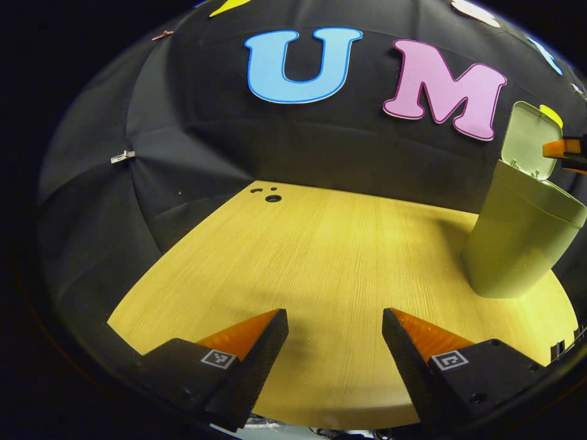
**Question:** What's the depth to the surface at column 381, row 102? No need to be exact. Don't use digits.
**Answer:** Forty-two centimetres.

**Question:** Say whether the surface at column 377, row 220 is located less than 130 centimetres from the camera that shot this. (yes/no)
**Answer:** Yes.

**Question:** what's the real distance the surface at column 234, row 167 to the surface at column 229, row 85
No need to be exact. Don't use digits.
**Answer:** Thirty-five centimetres.

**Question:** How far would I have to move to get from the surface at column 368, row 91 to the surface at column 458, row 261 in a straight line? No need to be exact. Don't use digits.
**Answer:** Fifty-six centimetres.

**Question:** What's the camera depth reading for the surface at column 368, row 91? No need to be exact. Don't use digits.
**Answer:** Forty-one centimetres.

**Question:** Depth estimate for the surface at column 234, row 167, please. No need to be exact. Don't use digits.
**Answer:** Seventy-three centimetres.

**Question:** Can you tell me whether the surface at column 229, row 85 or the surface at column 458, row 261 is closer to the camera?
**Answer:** The surface at column 458, row 261.

